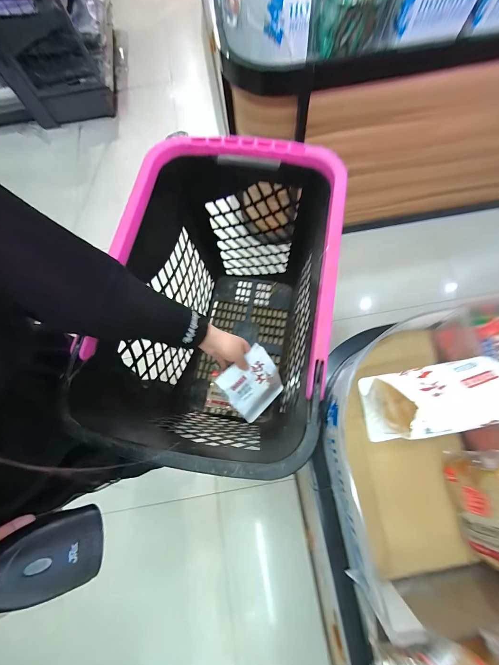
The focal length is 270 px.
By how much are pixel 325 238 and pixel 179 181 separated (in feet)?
1.211

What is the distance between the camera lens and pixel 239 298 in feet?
3.028

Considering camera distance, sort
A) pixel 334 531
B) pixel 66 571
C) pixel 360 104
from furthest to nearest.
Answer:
1. pixel 360 104
2. pixel 334 531
3. pixel 66 571

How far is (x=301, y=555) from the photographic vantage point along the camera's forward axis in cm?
121.9

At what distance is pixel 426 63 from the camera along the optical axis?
2.229 ft

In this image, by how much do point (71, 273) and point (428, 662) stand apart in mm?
486

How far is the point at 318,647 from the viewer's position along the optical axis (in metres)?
0.958

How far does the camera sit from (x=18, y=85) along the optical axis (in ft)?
5.420

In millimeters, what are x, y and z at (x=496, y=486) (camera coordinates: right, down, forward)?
(251, 155, 261)

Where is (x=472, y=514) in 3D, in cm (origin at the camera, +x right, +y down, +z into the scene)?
(25.6, 20.7, 29.6)

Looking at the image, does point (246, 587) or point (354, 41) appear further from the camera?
point (246, 587)

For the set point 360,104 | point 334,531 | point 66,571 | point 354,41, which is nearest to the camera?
point 66,571

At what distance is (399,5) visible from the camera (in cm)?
57.6

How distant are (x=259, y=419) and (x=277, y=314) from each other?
339 mm

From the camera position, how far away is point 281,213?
2.066ft

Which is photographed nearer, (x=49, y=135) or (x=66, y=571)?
(x=66, y=571)

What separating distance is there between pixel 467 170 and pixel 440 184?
0.322 ft

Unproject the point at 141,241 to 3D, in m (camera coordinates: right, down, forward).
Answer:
(-0.233, -0.201, 0.592)

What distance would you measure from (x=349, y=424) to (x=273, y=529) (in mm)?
1296

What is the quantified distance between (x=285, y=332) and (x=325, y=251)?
0.446 meters

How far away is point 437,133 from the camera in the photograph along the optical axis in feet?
2.867

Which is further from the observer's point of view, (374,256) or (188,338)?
(374,256)

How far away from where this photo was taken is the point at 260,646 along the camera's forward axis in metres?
1.010
